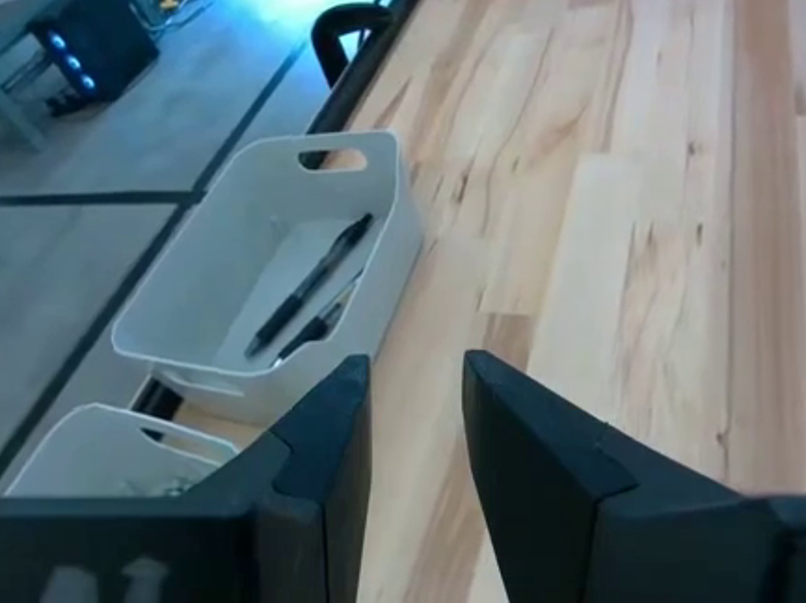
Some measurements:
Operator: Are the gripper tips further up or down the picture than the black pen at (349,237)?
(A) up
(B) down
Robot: B
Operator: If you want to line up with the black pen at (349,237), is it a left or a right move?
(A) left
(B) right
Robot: A
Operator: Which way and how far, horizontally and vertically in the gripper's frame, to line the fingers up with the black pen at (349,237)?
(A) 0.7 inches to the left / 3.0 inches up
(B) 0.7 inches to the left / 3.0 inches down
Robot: B
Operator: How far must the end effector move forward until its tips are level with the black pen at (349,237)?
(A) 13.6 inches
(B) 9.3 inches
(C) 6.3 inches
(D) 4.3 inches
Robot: A
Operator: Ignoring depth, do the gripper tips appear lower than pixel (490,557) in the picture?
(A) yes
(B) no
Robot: B
